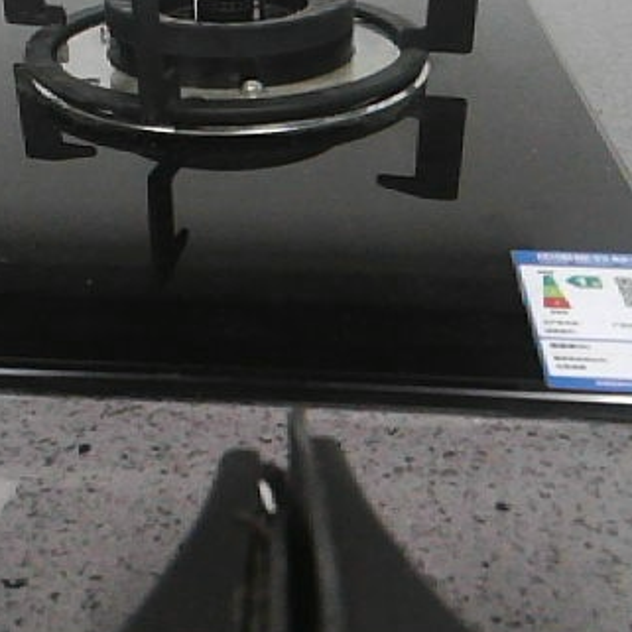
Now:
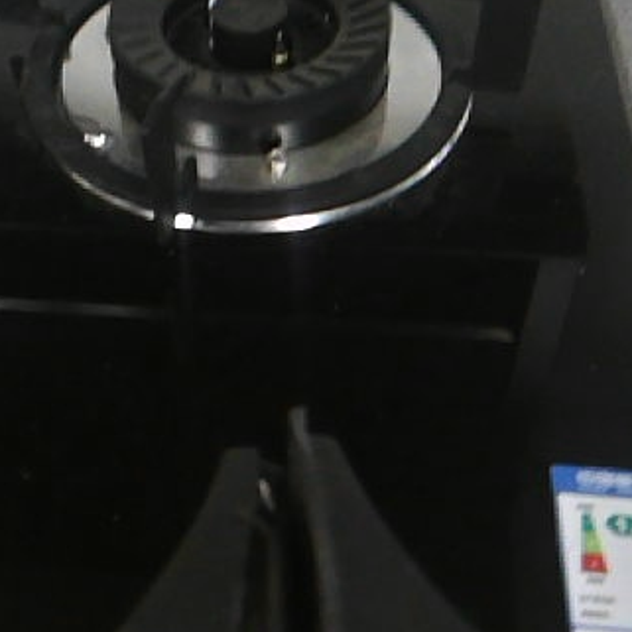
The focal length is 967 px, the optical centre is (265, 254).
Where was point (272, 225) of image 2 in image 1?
[249, 129]
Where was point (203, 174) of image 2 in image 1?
[186, 93]
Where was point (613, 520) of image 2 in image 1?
[573, 279]
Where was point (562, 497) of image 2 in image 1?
[522, 267]
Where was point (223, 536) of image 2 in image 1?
on the gripper
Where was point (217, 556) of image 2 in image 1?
on the gripper
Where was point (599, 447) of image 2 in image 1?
[557, 242]
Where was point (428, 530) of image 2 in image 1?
[395, 288]
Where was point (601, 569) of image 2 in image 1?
[564, 306]
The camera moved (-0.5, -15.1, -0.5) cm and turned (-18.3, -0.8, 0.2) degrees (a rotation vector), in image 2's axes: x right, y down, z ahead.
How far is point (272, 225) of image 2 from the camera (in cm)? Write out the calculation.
In image 1: (249, 129)
Lens distortion: small
With the camera's turn undone = (249, 129) rotated by (18.3, 0.8, -0.2) degrees = (261, -211)
Parallax in y = -211 - 225 = -436 px
Pixels from centre = -211 - 254 = -465 px
Depth = (focal length * move down - pixels from centre * move ahead) / parallax = (967 * (-15.1) - (-465) * (-0.5)) / (-436) = (-14601.7 - 232.5) / (-436) = -14834.2 / (-436) = 34.0 cm
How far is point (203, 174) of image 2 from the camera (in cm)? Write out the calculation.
In image 1: (186, 93)
Lens distortion: small
With the camera's turn undone = (186, 93) rotated by (18.3, 0.8, -0.2) degrees = (190, -254)
Parallax in y = -254 - 174 = -428 px
Pixels from centre = -254 - 254 = -508 px
Depth = (focal length * move down - pixels from centre * move ahead) / parallax = (967 * (-15.1) - (-508) * (-0.5)) / (-428) = (-14601.7 - 254) / (-428) = -14855.7 / (-428) = 34.7 cm
